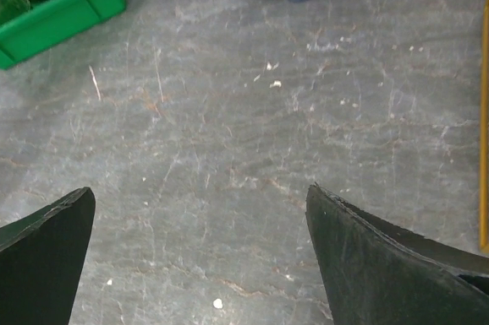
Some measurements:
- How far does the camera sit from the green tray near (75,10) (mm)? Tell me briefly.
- Depth: 488 mm.
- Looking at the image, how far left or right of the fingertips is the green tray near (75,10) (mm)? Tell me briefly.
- Roughly 167 mm left for the green tray near (75,10).
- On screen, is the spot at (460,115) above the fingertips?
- Yes.
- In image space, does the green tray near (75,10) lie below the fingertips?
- No.
